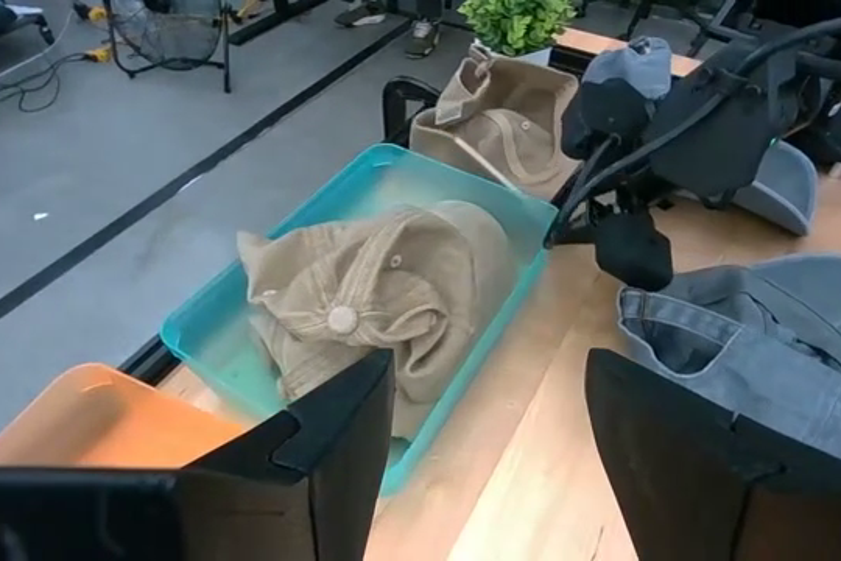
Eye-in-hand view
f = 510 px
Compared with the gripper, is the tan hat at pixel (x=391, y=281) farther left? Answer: Yes
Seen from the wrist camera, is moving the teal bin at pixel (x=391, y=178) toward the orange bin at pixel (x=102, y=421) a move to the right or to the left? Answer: Left
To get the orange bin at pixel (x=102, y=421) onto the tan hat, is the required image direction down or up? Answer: Up
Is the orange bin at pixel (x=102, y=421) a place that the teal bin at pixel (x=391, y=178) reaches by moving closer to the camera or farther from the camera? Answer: Closer
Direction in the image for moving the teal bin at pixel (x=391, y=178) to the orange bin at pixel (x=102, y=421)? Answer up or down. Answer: Down
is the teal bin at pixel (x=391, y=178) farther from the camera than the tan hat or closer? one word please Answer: Farther
